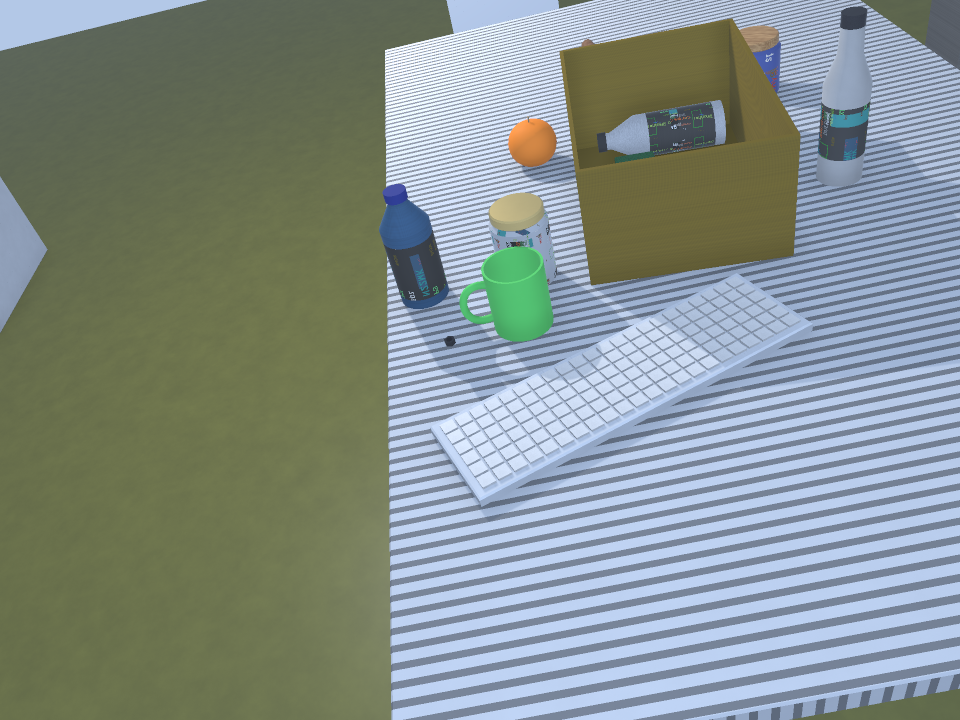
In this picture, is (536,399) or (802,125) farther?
(802,125)

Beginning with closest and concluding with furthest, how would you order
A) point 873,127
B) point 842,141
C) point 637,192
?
point 637,192 → point 842,141 → point 873,127

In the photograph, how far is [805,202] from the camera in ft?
3.75

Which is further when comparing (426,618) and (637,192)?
(637,192)

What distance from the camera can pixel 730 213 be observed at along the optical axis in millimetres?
1022

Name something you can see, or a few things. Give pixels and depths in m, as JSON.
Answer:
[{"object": "bottle", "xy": [845, 105], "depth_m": 1.076}, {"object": "mug", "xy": [515, 300], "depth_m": 0.998}]

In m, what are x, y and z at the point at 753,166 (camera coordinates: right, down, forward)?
(0.324, -0.229, 0.979)

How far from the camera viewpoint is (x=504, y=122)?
1513 millimetres

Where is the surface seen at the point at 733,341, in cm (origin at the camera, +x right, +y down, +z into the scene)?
(28.9, -2.1, 94.2)

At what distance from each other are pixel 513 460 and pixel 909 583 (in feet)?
1.25

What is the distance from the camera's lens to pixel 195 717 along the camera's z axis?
152.7 centimetres

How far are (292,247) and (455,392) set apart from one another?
6.168ft

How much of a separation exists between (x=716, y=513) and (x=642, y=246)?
0.39m

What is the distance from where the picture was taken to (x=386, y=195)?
104.5 centimetres

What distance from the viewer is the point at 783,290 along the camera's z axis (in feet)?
3.33

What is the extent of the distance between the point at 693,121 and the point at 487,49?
2.278 feet

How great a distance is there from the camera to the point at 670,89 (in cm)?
130.4

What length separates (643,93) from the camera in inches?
51.56
